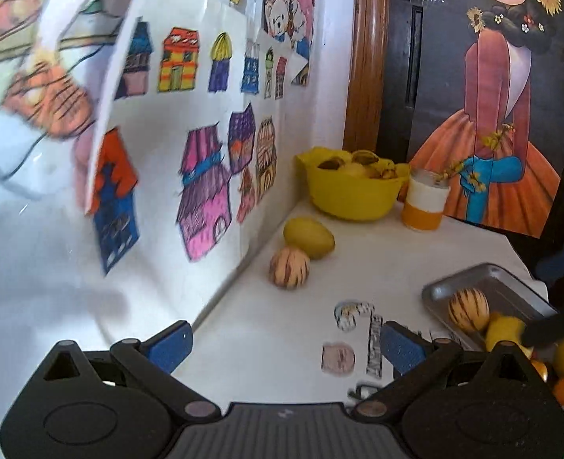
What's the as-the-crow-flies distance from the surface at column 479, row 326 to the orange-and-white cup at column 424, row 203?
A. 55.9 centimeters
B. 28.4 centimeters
B
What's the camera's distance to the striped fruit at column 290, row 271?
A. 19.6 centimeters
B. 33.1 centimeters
B
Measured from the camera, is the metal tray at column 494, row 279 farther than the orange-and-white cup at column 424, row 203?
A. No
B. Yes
A
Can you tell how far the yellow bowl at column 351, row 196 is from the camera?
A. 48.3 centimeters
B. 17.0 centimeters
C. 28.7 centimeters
A
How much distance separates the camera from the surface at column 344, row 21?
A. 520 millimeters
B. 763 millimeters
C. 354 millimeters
A
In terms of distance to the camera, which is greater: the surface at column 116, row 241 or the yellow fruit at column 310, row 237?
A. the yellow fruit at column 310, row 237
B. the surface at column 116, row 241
A
